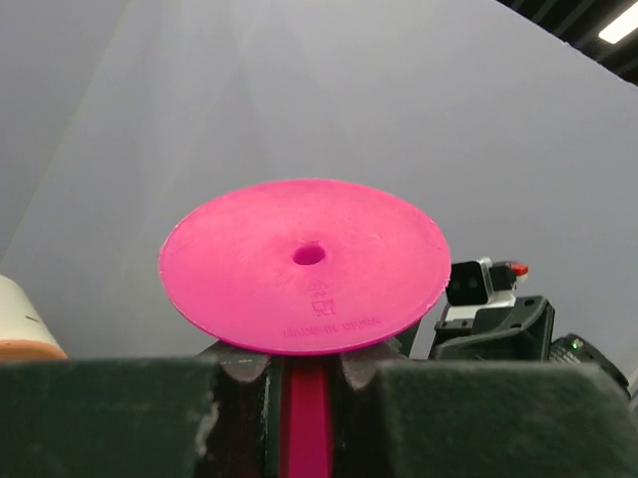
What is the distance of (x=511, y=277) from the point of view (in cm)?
35.4

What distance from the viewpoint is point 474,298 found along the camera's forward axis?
359mm

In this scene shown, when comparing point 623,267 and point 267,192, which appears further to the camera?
point 623,267

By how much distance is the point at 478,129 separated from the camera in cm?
57.5

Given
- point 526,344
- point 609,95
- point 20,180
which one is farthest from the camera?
point 20,180

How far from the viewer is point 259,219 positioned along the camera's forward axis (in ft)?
0.389

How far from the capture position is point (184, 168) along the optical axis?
668mm

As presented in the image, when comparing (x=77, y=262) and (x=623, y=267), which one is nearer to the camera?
(x=623, y=267)

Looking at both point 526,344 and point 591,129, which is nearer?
point 526,344

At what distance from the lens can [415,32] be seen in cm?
58.0

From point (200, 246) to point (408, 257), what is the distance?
0.055m

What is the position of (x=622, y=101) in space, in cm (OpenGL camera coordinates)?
(41.5, 18.8, -55.0)

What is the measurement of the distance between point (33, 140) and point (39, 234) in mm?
176

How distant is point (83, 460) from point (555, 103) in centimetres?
66.6

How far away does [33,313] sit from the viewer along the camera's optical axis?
566mm

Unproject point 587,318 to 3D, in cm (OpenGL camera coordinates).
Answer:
(38.3, -11.4, -57.3)

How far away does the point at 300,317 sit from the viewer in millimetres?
87

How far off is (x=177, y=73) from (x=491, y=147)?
51.1 cm

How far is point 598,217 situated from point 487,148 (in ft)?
0.593

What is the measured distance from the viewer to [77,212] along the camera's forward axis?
0.723m

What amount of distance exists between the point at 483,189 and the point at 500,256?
0.099 m

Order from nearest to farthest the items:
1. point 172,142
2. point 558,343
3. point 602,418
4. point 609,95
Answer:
point 602,418 → point 558,343 → point 609,95 → point 172,142

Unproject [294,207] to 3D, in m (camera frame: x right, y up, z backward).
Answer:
(-0.008, 0.010, -0.124)
